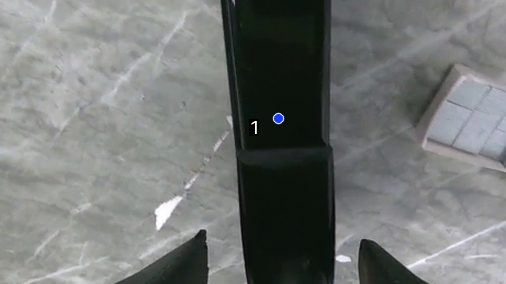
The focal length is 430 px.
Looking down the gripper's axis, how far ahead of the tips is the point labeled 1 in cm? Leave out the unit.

0.7

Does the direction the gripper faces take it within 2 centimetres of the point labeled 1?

no

